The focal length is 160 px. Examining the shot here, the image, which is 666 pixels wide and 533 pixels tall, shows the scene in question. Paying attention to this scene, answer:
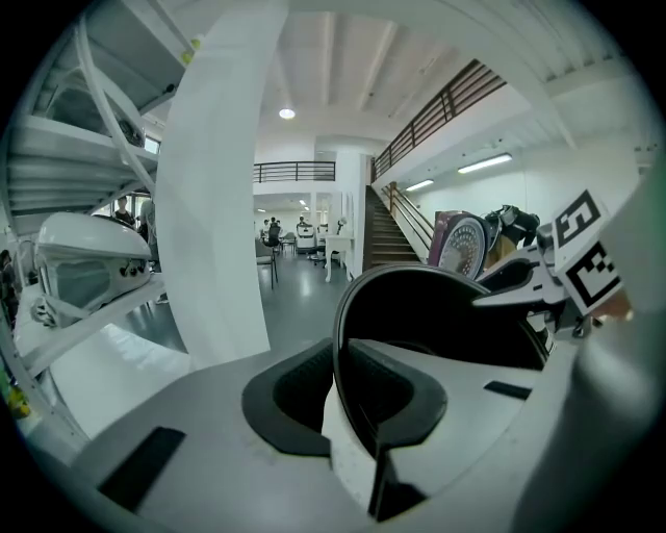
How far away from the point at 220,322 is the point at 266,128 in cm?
649.8

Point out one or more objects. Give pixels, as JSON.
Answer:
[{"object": "pot", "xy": [442, 313]}]

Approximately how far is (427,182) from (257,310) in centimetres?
480.2

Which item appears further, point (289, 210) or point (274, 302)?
point (289, 210)

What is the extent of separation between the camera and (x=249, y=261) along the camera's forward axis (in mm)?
510

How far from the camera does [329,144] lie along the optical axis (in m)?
4.84

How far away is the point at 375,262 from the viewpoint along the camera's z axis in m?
2.95

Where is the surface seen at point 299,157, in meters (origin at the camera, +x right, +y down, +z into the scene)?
(-1.346, -3.804, 4.888)

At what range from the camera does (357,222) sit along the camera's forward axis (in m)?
2.33

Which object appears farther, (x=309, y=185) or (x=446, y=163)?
(x=309, y=185)

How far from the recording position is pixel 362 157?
2.07 m

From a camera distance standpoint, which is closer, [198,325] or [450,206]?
[198,325]

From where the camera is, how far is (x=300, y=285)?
254.9cm

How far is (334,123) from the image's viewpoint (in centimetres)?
438.7

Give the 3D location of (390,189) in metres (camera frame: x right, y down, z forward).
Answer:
(1.537, -2.127, 4.115)

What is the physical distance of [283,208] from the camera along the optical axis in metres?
5.40

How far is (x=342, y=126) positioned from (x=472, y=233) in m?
6.30

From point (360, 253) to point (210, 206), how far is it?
2.20m
